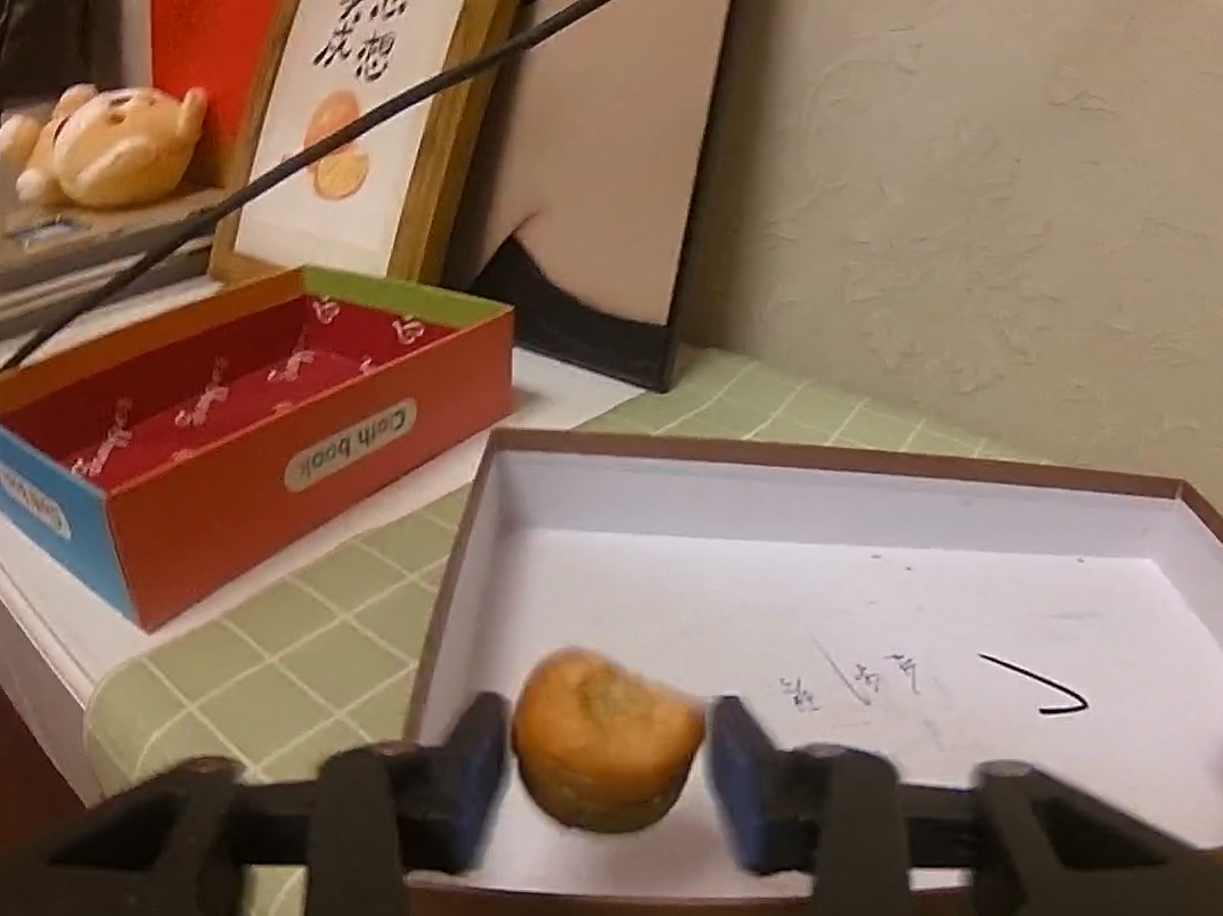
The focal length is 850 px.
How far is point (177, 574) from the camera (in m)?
0.287
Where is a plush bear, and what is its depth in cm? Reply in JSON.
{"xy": [109, 149], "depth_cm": 59.8}
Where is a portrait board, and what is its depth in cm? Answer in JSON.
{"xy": [634, 58], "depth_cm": 44.8}
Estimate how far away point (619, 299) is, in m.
0.491
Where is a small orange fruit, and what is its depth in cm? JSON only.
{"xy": [605, 736], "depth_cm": 14.1}
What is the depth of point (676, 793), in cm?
14.3
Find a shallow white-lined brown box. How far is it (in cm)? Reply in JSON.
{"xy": [862, 468], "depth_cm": 34.3}
